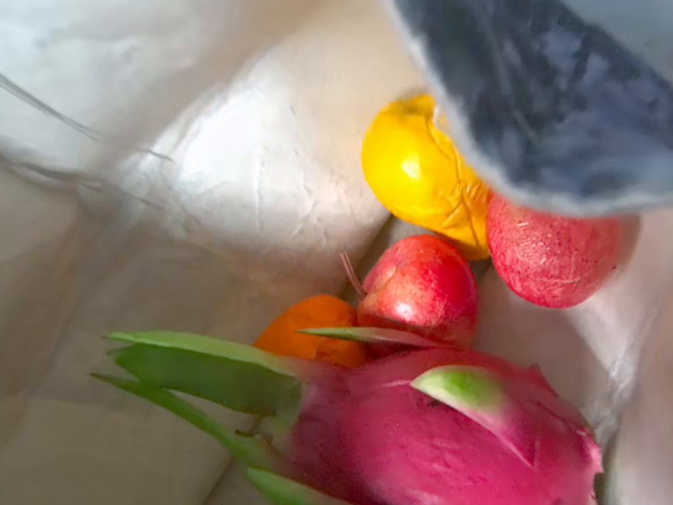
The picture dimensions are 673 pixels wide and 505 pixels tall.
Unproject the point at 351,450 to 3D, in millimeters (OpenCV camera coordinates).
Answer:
(6, 59, 167)

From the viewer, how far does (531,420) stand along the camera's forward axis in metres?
0.16

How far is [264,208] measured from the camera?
0.26 meters

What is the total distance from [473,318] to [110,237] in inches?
6.06

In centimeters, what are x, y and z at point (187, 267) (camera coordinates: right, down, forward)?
(-6.2, 0.7, 26.3)

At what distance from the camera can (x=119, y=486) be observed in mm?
277

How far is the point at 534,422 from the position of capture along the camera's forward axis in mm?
158

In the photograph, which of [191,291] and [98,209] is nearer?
[98,209]

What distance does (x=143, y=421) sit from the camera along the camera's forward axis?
277 mm

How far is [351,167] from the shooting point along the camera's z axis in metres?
0.26

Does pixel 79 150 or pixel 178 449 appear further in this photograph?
pixel 178 449

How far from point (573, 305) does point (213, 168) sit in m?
0.17

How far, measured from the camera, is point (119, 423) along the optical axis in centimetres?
27.1

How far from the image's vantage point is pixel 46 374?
0.822 feet

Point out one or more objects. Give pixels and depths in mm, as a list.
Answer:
- yellow fruit (417, 176): 218 mm
- pink dragon fruit (432, 485): 154 mm
- orange (306, 316): 235 mm

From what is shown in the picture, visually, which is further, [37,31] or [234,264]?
[234,264]

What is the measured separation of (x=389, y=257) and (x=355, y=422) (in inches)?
3.33

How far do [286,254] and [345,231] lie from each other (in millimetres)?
30
